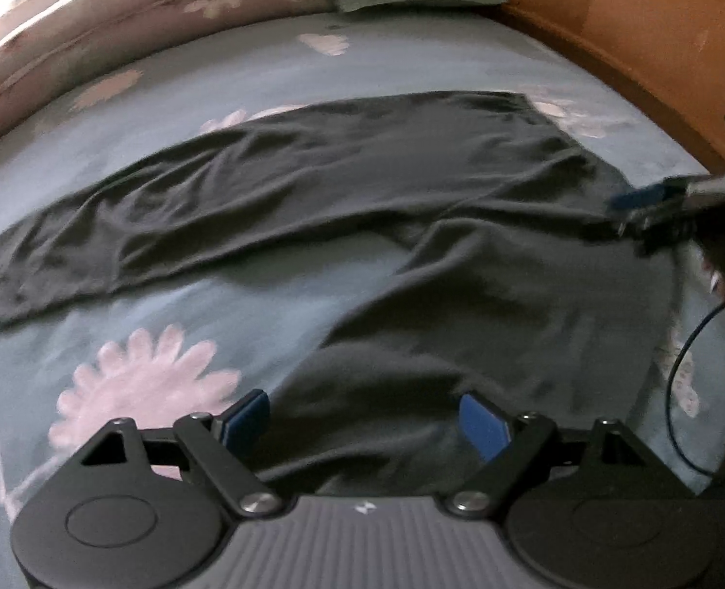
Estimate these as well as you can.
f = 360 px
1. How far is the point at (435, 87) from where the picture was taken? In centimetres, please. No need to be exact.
The point at (435, 87) sits about 41 centimetres away.
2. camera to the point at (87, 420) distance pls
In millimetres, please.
Estimated at 174 millimetres.
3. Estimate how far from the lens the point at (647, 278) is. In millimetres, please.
Around 256 millimetres.
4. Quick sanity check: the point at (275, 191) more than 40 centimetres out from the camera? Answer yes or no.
No
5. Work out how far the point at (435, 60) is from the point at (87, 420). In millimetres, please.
approx 603 millimetres
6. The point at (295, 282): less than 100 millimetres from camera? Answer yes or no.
No
